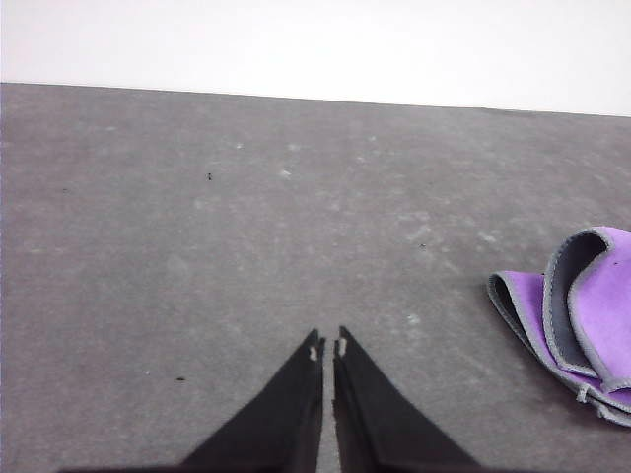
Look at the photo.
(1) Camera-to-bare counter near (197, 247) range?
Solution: 350mm
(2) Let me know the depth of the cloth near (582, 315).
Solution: 293mm
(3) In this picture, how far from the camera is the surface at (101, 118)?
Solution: 547mm
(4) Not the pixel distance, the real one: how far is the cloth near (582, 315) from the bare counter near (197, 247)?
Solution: 276mm
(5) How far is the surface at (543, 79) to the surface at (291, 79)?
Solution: 425mm
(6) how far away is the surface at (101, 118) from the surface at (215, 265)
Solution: 330mm
